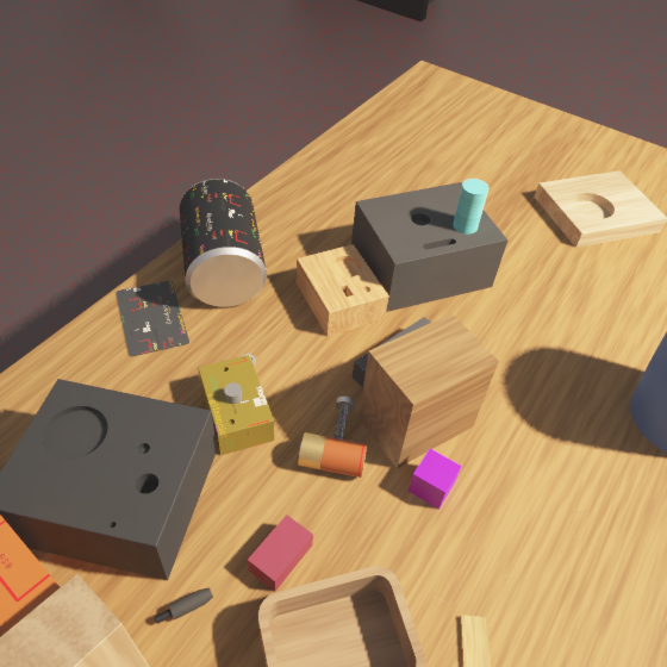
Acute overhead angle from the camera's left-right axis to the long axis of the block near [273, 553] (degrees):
53 degrees
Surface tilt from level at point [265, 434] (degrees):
90 degrees
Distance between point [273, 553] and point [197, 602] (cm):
6 centimeters
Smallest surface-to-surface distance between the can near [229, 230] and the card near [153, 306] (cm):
2 centimeters
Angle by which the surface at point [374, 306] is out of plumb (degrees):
1 degree
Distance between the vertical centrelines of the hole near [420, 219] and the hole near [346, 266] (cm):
8 centimeters
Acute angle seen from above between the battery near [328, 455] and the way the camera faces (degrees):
83 degrees
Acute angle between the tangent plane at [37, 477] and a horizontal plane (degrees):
0 degrees
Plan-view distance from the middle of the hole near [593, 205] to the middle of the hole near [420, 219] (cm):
23 centimeters
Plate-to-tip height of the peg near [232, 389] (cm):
1 centimeter
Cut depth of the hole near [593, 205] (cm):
1 centimeter
